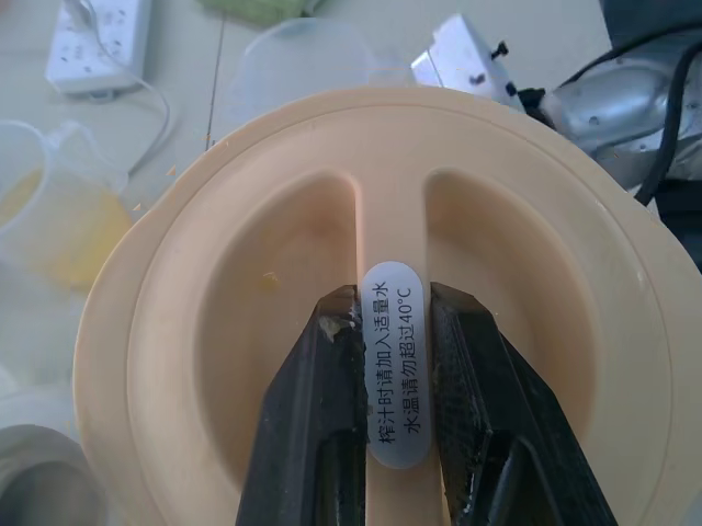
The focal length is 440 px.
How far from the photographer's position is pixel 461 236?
0.119m

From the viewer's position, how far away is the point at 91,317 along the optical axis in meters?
0.101

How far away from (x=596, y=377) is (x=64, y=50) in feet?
1.700

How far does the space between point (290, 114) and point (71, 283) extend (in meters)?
0.324

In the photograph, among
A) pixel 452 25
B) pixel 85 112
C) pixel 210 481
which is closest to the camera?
pixel 210 481

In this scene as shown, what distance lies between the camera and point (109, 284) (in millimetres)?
103

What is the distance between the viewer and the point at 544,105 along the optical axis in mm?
233

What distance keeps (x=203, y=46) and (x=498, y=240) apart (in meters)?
0.432

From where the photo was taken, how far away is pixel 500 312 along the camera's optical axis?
0.384ft

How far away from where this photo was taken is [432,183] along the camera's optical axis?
108mm

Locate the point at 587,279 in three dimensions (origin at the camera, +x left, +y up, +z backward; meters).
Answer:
(-0.055, -0.004, -0.100)

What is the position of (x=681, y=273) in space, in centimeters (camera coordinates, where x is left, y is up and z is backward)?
(-7.7, -0.2, -9.8)

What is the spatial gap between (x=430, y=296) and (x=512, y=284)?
0.118 ft

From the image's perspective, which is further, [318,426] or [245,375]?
[245,375]

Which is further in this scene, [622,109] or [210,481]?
[622,109]

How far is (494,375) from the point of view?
0.067 meters

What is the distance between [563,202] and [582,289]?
0.86 inches

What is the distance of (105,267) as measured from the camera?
105mm

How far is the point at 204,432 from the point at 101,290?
42 millimetres

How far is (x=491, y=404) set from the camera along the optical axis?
0.206ft

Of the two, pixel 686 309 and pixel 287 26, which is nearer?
pixel 686 309

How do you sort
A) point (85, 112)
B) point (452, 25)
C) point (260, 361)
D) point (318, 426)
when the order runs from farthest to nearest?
point (85, 112)
point (452, 25)
point (260, 361)
point (318, 426)

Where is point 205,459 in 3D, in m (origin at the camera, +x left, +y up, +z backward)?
(0.030, -0.041, -0.091)
